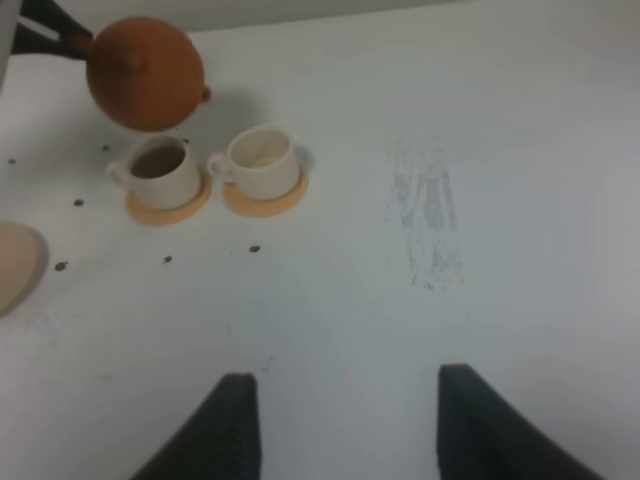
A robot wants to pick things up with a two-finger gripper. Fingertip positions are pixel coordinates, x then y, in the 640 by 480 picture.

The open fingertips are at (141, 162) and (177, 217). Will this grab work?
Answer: Yes

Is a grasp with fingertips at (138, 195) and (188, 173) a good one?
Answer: No

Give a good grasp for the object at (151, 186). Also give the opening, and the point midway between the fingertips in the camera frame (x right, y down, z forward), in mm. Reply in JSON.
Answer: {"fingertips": [[113, 206], [211, 162]], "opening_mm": 90, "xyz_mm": [-132, -51, 520]}

